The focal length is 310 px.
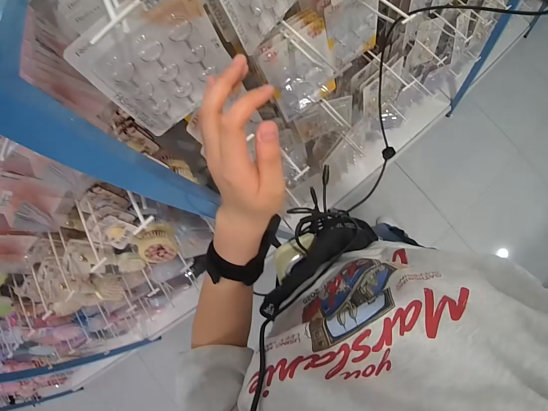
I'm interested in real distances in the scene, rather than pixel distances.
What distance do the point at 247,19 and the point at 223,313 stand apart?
1.151 ft

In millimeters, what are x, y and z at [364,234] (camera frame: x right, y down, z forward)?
(155, 52, 513)

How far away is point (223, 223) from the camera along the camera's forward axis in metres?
0.29

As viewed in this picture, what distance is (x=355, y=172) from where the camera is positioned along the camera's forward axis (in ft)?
4.08

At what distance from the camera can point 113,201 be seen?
53.6 centimetres

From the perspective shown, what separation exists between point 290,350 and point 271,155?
0.586 ft

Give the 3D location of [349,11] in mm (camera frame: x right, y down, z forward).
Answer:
(133, -355, 467)

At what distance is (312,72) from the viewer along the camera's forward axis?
1.772 ft

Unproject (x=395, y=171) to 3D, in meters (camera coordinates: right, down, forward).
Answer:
(0.566, -0.150, 1.347)

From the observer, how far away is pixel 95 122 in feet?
1.33

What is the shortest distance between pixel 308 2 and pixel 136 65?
13.65 inches

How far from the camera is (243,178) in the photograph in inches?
8.86

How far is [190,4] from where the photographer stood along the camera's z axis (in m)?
0.24

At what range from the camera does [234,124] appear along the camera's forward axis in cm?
20.3

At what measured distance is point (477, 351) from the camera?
0.512 feet

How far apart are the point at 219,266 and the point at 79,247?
37.8 centimetres

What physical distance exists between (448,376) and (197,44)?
37.9 cm

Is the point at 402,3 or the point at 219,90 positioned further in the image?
the point at 402,3

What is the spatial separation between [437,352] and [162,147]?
55.9 centimetres
